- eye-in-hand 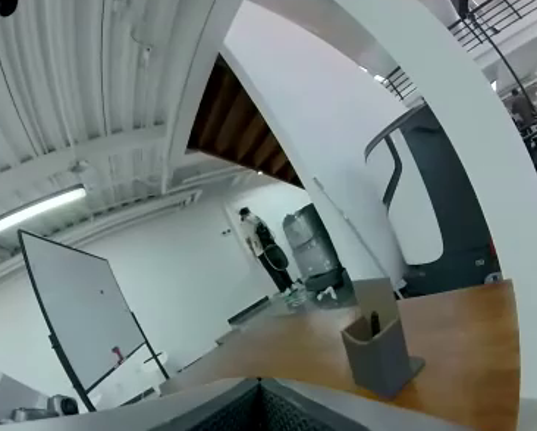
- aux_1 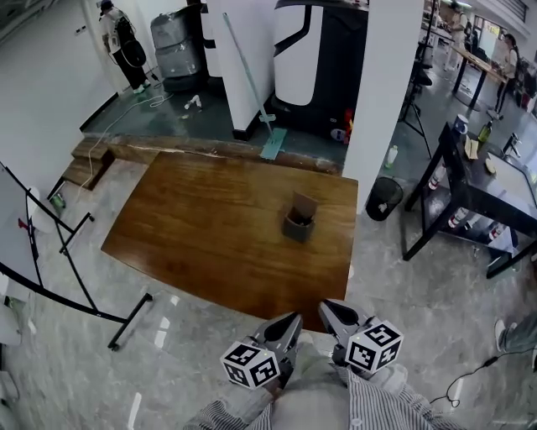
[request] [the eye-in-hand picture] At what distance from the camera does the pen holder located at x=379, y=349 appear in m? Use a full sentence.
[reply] The range from the camera to the pen holder located at x=379, y=349 is 0.24 m.
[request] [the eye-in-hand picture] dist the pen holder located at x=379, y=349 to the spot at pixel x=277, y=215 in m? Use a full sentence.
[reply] distance from the pen holder located at x=379, y=349 to the spot at pixel x=277, y=215 is roughly 4.45 m
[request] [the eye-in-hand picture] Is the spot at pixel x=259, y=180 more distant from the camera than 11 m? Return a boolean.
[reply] false
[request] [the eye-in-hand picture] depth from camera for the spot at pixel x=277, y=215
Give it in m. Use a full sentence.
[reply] Looking through the camera, the spot at pixel x=277, y=215 is about 4.69 m away.
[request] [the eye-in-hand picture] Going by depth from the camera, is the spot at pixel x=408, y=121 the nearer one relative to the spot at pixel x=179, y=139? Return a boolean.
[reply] true
